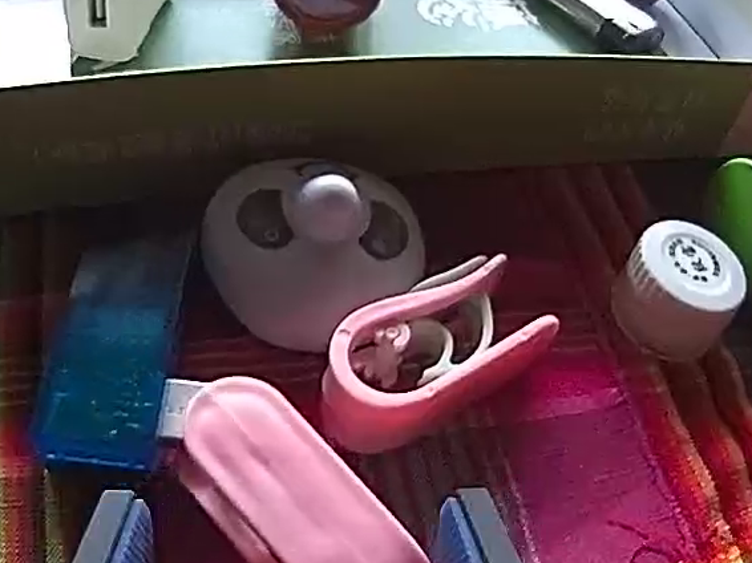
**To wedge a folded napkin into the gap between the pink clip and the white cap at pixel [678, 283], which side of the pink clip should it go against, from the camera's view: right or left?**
right

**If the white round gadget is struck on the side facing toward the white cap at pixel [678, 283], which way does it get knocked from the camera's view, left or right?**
left

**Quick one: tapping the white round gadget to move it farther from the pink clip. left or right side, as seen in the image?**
right

